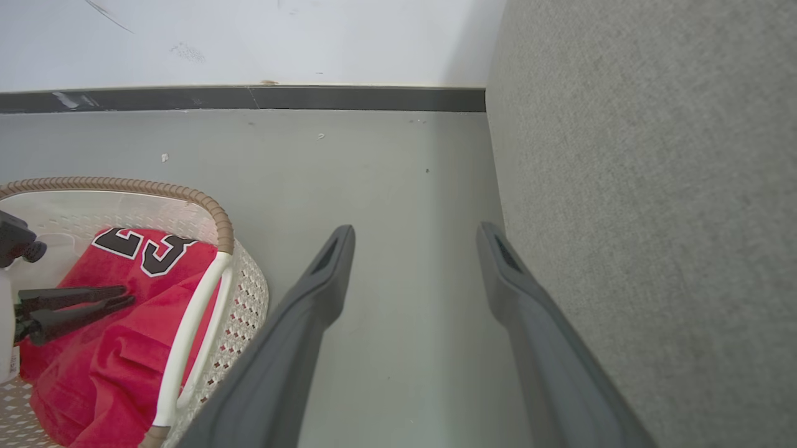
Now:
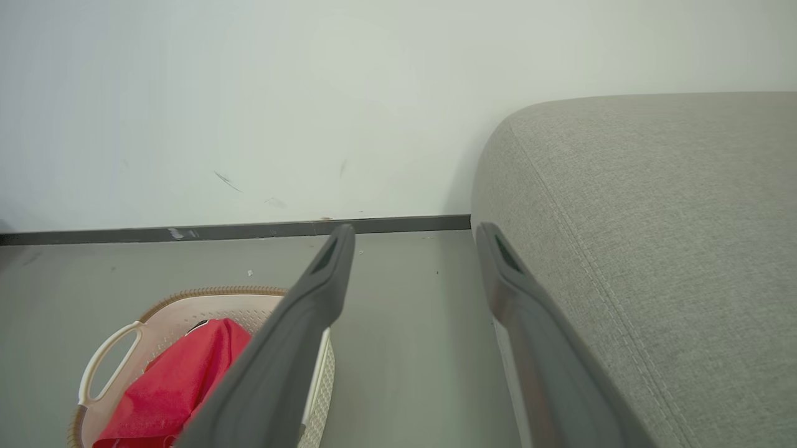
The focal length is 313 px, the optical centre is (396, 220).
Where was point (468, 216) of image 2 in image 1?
[482, 92]
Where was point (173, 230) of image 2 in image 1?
[60, 95]
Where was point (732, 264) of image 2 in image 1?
out of view
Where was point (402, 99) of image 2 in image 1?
out of view
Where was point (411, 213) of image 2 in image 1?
[395, 81]
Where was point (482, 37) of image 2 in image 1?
out of view
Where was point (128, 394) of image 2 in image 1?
out of view
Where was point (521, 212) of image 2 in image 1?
[647, 35]
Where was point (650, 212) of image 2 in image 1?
out of view
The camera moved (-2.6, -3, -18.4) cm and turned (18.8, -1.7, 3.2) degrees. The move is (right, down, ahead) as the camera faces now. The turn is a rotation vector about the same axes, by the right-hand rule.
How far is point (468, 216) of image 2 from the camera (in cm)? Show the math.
In image 1: (482, 92)
Lens distortion: small
Without the rotation = (482, 92) rotated by (-18.8, 1.7, -3.2) degrees = (481, 196)
Disparity in y = 196 − 216 = -20 px
Pixels from centre = 196 − 220 = -24 px
Depth = (focal length × move down − pixels from centre × move ahead) ÷ disparity = (313 × (-3) − (-24) × (-18.4)) ÷ (-20) = (-939 − 441.6) ÷ (-20) = -1380.6 ÷ (-20) = 69.0 cm
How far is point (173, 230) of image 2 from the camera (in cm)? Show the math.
In image 1: (60, 95)
Lens distortion: too large to triangulate
Depth by eye ≈ 74.0 cm
